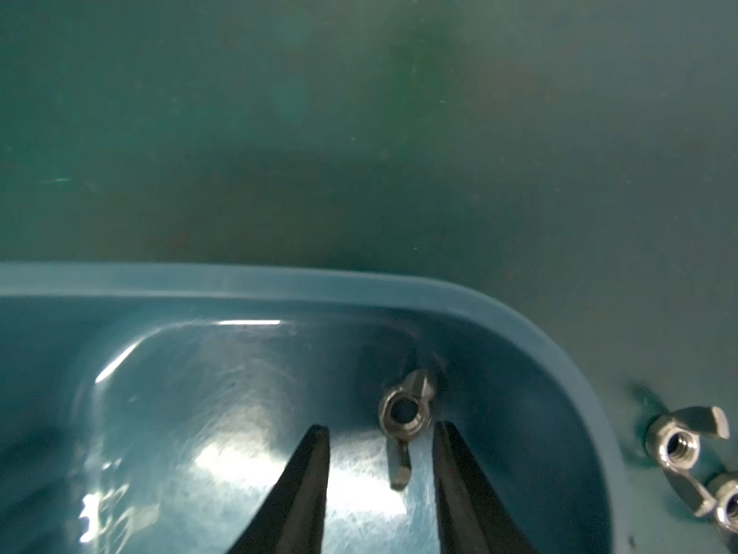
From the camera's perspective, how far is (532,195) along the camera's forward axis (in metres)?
0.140

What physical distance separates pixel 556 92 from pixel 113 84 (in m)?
0.188

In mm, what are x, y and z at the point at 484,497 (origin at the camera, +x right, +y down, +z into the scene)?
(24, 43, 66)

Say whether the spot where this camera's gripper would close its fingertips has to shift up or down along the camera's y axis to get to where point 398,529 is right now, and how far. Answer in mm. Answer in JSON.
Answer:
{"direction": "down", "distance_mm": 47}

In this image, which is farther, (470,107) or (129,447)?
(470,107)

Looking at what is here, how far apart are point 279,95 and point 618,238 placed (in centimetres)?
16.1

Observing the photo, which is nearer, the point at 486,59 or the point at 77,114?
the point at 77,114

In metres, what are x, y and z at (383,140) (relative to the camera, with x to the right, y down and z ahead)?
(0.006, -0.054, 0.132)

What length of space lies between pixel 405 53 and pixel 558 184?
0.087 metres

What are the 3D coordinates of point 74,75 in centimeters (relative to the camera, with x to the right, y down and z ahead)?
(-11.3, -7.2, 11.5)

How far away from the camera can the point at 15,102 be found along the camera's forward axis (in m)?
0.112

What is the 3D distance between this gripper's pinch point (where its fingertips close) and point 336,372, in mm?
35

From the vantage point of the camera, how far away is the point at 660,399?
145mm

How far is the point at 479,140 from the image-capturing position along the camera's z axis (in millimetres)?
139

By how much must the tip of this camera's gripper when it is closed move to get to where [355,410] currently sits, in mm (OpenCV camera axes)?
(-3, 1, 32)

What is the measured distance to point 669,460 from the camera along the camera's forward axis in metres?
0.142

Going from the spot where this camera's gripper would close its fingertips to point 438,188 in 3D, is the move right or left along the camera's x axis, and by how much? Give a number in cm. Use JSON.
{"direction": "right", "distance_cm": 3.2}

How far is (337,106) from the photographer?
130 mm

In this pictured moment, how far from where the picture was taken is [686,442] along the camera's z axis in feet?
0.468

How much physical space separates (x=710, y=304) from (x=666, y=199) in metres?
0.050

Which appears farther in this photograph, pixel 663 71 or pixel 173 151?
pixel 663 71

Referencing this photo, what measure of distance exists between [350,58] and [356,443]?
150mm

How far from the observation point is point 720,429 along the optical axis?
13.2 centimetres

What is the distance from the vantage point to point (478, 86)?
140 millimetres

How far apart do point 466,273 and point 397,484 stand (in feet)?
0.277
